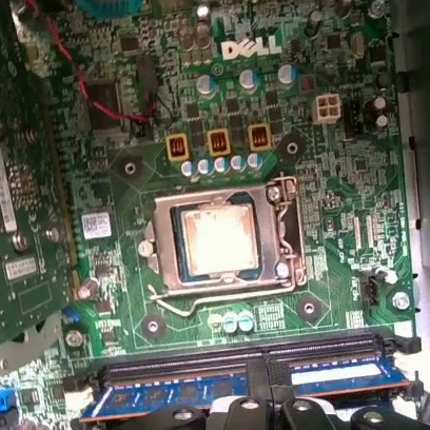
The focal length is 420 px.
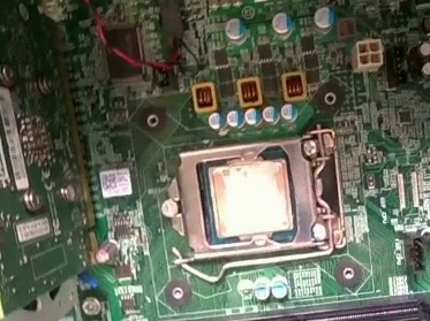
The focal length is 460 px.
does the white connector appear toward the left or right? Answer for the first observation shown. right
